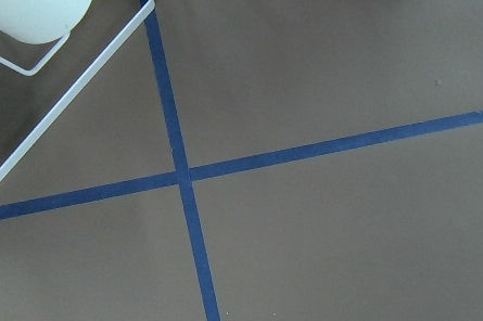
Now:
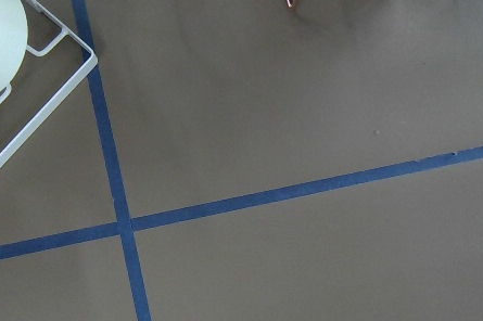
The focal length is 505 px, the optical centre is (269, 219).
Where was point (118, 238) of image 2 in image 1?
[177, 187]
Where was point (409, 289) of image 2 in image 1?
[467, 242]
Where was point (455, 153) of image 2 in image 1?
out of view
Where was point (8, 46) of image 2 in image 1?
out of view
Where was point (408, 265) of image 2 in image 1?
[467, 218]
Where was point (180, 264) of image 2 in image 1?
[239, 214]
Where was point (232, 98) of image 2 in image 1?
[291, 45]
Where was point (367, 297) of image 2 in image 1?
[425, 250]
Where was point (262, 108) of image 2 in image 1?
[321, 56]
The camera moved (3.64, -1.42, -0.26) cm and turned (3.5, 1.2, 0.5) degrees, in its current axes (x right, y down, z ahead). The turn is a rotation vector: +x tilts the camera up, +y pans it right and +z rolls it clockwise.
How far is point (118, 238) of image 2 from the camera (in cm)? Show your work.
Same point in image 1: (177, 187)
Lens distortion: small
Corrected for the turn = (177, 187) rotated by (-3.5, -1.2, -0.5) degrees = (166, 219)
Parallax in x = 166 - 118 = 48 px
Pixels from centre = 166 - 269 = -103 px
Depth = (focal length * move right - pixels from centre * move ahead) / parallax = (505 * 3.64 - (-103) * (-0.26)) / 48 = (1838.2 - 26.78) / 48 = 1811.42 / 48 = 37.7 cm
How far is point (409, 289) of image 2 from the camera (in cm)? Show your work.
Same point in image 1: (467, 242)
Lens distortion: small
Corrected for the turn = (467, 242) rotated by (-3.5, -1.2, -0.5) degrees = (456, 271)
Parallax in x = 456 - 409 = 47 px
Pixels from centre = 456 - 269 = 187 px
Depth = (focal length * move right - pixels from centre * move ahead) / parallax = (505 * 3.64 - 187 * (-0.26)) / 47 = (1838.2 - (-48.62)) / 47 = 1886.82 / 47 = 40.1 cm
